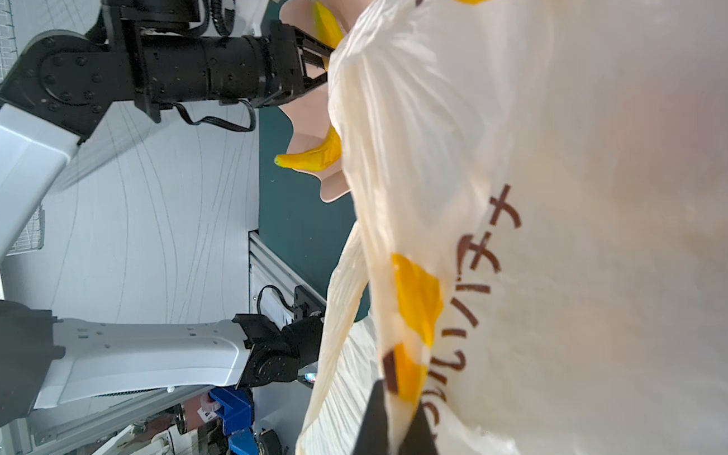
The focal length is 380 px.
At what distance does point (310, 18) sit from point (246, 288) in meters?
0.670

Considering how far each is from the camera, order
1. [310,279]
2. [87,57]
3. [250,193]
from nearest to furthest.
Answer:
[87,57] → [310,279] → [250,193]

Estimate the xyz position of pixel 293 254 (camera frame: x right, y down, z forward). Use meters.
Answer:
(-0.127, 0.042, 0.697)

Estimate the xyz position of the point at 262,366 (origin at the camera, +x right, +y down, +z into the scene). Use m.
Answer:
(-0.130, 0.165, 0.507)

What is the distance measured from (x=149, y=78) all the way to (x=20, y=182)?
0.379ft

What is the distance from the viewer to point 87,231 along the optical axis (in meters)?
0.690

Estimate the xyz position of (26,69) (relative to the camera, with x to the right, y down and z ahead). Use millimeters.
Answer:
(-234, -104, 263)

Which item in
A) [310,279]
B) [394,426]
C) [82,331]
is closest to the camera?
[394,426]

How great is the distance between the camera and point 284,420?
33.86 inches

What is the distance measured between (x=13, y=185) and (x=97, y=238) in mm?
476

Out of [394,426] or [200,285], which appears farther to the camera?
[200,285]

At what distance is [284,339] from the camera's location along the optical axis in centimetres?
55.3

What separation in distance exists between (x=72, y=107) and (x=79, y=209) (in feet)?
1.563

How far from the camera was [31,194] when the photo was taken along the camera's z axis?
294 millimetres

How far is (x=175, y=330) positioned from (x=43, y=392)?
0.118 metres

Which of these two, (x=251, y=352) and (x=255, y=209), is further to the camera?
(x=255, y=209)

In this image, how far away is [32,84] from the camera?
0.267 metres

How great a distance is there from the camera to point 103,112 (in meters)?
0.294

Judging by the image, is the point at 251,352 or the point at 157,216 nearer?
the point at 251,352

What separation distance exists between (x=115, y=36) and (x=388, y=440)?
32.6 cm

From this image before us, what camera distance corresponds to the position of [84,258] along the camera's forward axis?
27.77 inches

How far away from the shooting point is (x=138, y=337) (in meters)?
0.416

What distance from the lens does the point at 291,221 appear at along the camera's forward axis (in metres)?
0.683
